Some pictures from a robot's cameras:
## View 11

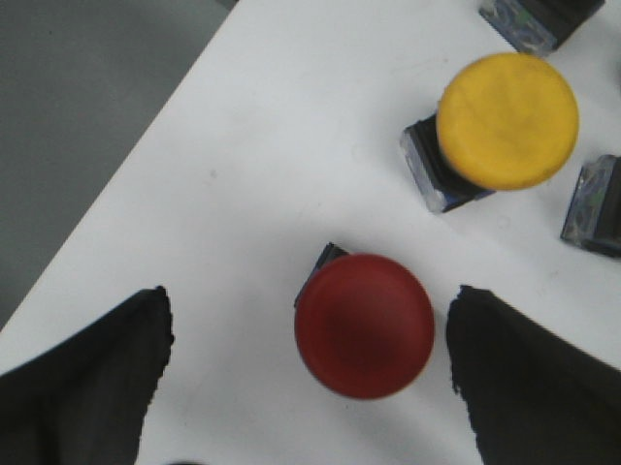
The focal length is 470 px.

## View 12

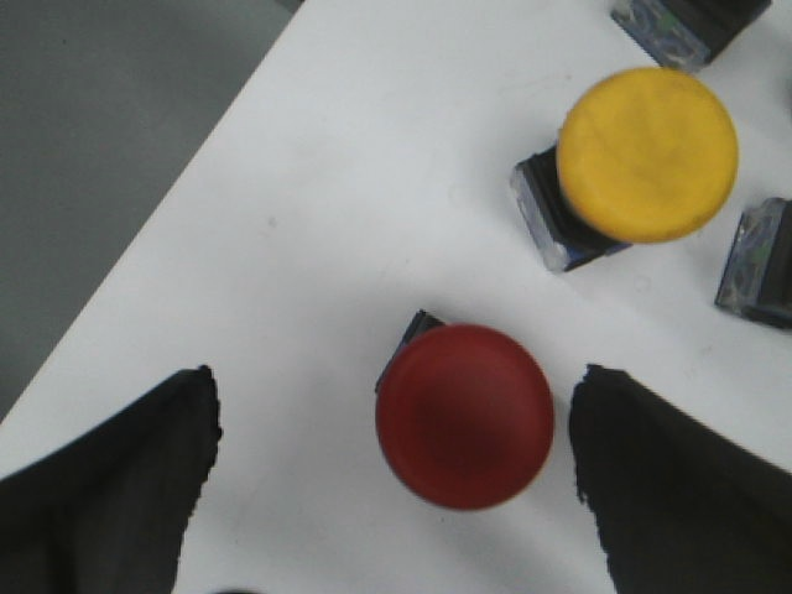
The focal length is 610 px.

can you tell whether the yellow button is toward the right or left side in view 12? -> Right.
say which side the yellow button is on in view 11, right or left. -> Right.
